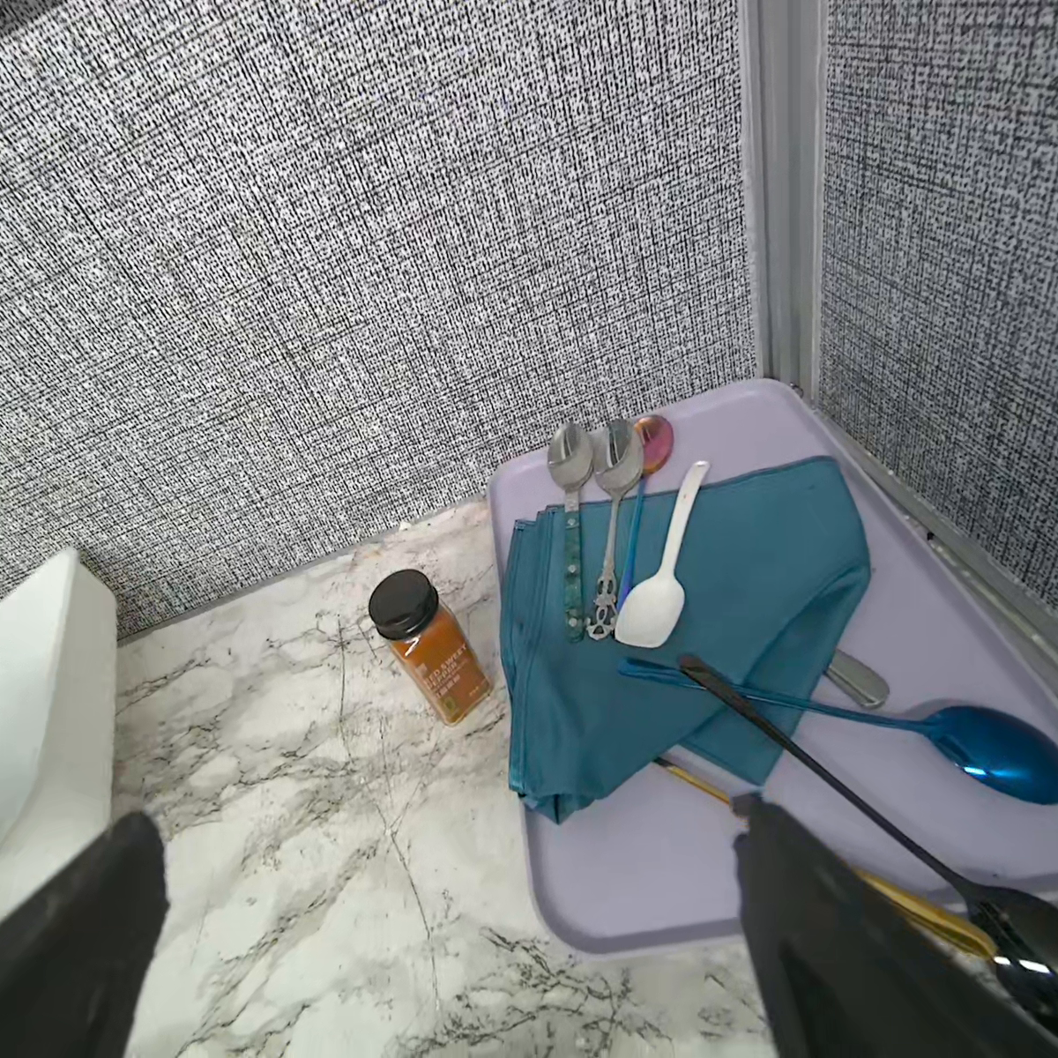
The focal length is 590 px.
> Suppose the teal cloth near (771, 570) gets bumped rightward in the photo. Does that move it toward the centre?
no
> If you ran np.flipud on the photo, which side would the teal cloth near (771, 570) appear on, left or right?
right
